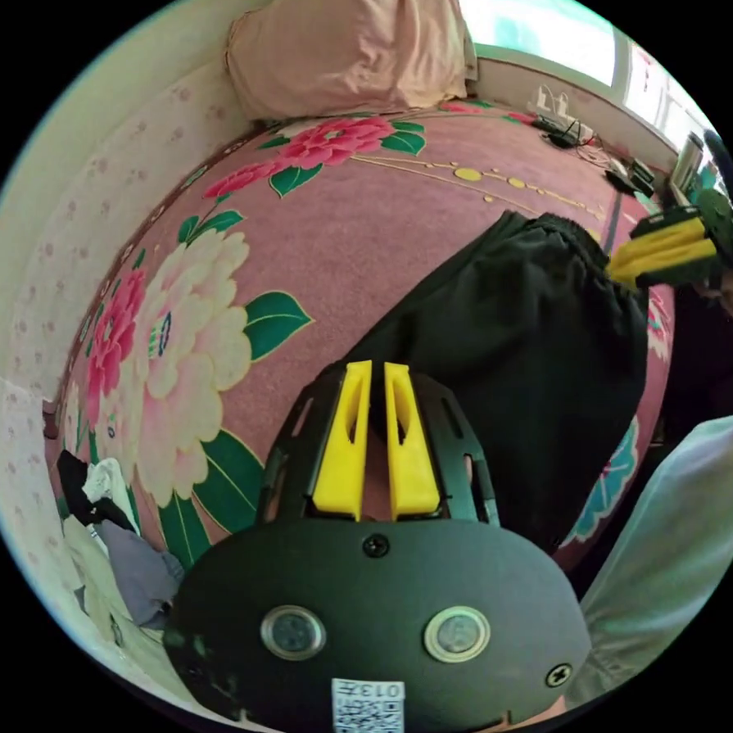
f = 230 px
**Question:** Give me the depth of pixel (x=227, y=459). [meters] A rough figure will do. Reply in plain English.
**Answer:** Seen from the camera, pixel (x=227, y=459) lies at a depth of 0.22 m.

**Question:** Which of these is closer to the viewer: pixel (x=214, y=323) or pixel (x=284, y=404)? Reply in plain English.
**Answer:** Pixel (x=214, y=323) and pixel (x=284, y=404) differ in depth, and the closer of them is pixel (x=284, y=404).

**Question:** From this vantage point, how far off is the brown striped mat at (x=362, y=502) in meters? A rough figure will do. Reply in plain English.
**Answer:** There isn't a brown striped mat in this view.

